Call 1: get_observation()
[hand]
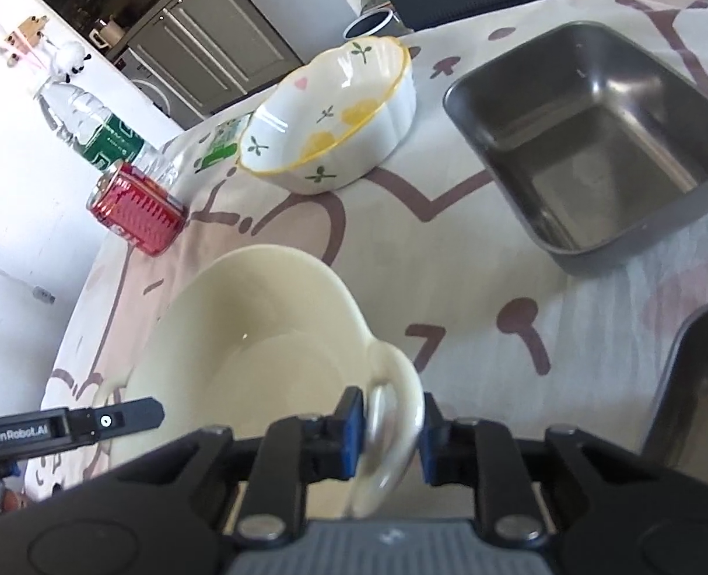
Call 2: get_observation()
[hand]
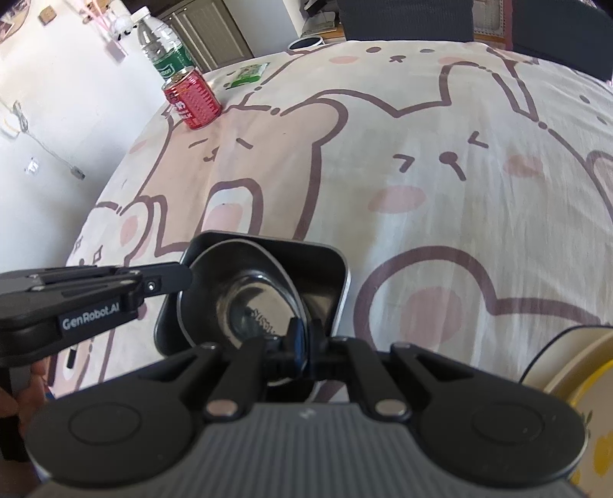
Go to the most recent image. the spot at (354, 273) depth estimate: 21.8 cm
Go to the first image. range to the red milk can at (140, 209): 37.6 cm
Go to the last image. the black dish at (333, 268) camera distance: 17.7 cm
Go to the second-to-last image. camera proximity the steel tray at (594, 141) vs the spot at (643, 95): the spot at (643, 95)
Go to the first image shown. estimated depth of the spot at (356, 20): 177.5 cm
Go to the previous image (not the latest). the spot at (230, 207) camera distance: 36.8 cm
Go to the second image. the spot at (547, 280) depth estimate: 16.2 cm
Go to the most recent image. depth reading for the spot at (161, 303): 27.0 cm
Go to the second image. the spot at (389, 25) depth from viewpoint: 56.9 cm
